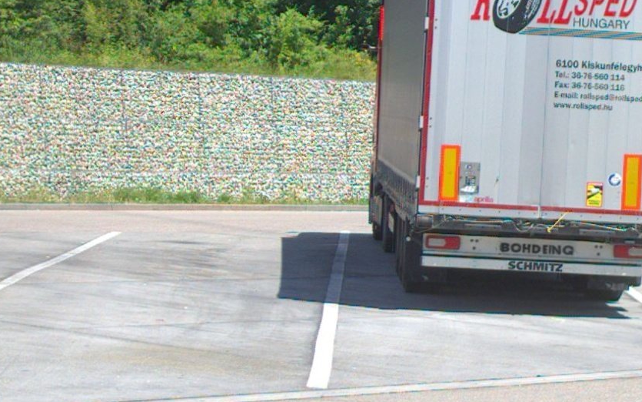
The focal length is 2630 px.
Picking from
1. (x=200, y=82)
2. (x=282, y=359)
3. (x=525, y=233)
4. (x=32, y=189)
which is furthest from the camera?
(x=200, y=82)

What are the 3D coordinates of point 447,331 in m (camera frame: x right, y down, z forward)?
(1.16, 1.19, 24.21)

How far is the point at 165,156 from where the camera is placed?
5208 cm

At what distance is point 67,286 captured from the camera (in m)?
28.0

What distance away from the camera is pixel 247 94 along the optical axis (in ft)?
176

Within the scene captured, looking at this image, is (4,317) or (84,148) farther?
(84,148)

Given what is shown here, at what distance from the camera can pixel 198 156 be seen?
173 ft

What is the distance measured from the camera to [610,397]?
18.5 m

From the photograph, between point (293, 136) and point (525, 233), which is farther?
point (293, 136)

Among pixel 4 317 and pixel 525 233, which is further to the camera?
pixel 525 233

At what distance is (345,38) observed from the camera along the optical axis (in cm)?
5936

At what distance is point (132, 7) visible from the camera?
179 ft

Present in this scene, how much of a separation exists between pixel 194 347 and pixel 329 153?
110 ft

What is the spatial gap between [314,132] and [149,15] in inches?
166

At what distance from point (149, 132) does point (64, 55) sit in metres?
2.28

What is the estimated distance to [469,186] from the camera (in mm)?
26675

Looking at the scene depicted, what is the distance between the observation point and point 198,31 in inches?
2200

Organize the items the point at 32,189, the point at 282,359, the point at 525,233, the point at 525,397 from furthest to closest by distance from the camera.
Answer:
1. the point at 32,189
2. the point at 525,233
3. the point at 282,359
4. the point at 525,397

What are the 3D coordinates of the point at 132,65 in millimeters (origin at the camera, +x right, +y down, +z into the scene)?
(-3705, -2653, 51908)

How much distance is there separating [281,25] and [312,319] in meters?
33.4

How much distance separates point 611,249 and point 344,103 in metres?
29.0

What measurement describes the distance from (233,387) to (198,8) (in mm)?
37909

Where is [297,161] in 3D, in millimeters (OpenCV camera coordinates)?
(-491, -815, 54525)
